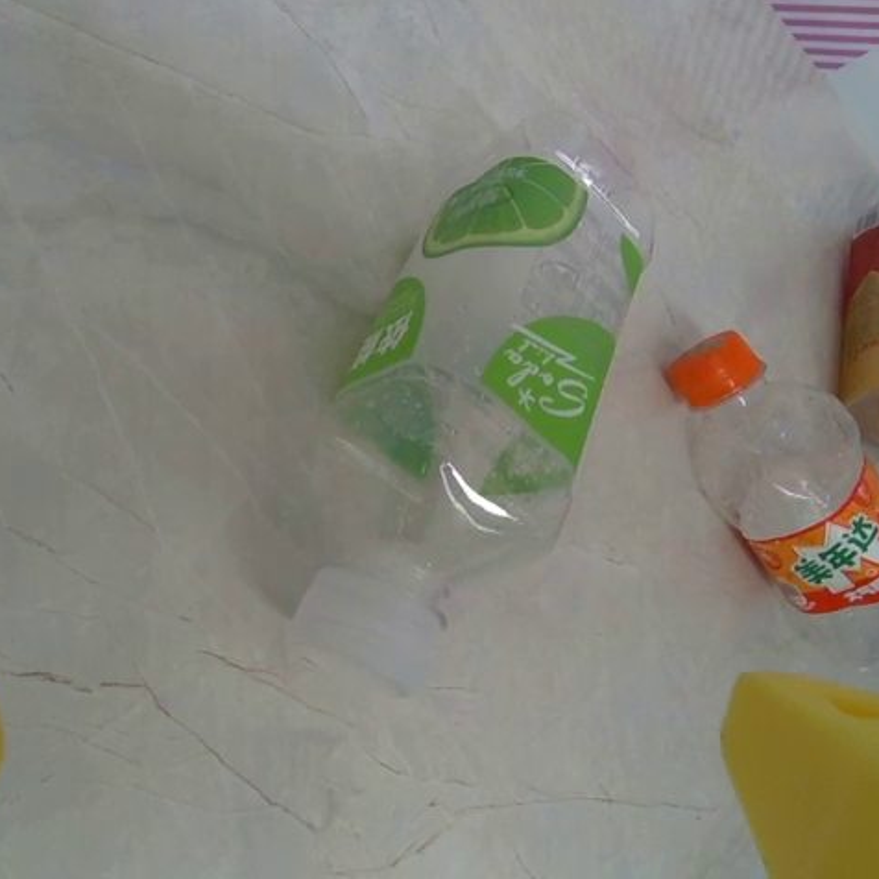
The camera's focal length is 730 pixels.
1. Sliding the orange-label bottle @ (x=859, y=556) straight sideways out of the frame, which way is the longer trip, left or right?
left
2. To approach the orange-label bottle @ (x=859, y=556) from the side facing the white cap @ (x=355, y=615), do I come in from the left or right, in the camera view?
left
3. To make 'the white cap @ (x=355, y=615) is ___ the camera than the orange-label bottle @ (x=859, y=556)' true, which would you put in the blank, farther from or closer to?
closer to
